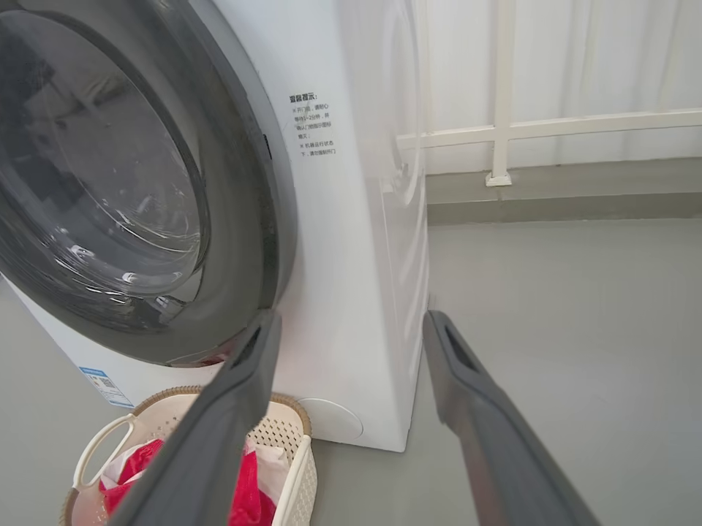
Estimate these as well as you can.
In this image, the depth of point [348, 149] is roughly 29.0 centimetres.
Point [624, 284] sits 79.1 centimetres from the camera.
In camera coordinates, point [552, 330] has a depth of 71.6 centimetres.
